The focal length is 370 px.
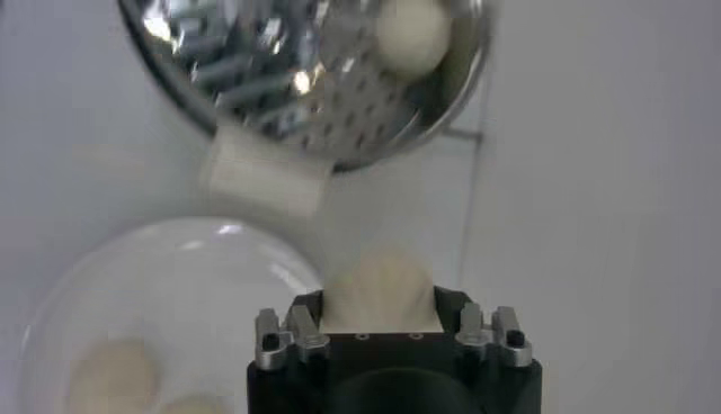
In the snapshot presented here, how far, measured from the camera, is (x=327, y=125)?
340mm

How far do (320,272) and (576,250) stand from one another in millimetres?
309

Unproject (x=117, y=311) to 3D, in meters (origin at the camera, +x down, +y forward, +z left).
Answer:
(0.101, 0.380, 0.254)

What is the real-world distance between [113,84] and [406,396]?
43.0cm

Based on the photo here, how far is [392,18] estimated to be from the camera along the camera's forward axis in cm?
33.9

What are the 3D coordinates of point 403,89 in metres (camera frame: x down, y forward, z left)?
(-0.125, 0.372, -0.041)

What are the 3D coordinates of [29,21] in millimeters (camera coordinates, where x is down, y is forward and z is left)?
(-188, 361, 326)

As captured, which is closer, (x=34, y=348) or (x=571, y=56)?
(x=34, y=348)

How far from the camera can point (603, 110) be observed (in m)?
0.444

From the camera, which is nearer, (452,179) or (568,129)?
(568,129)

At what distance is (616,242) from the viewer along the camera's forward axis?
1.298 feet

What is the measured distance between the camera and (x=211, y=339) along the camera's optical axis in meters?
0.421

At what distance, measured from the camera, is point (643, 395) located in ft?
1.135

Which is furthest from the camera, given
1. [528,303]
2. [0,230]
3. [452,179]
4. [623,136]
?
[452,179]

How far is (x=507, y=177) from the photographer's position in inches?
21.25

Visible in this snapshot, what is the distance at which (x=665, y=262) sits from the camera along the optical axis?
0.354 m

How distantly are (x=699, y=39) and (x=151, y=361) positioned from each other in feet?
2.168

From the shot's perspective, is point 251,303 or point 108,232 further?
point 251,303

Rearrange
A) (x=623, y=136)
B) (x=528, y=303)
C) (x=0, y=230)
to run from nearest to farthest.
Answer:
(x=0, y=230)
(x=623, y=136)
(x=528, y=303)

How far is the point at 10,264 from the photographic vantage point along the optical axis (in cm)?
35.0

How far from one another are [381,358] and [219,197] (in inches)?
13.33

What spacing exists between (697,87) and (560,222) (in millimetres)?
186

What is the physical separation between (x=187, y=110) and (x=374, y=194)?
0.285 metres
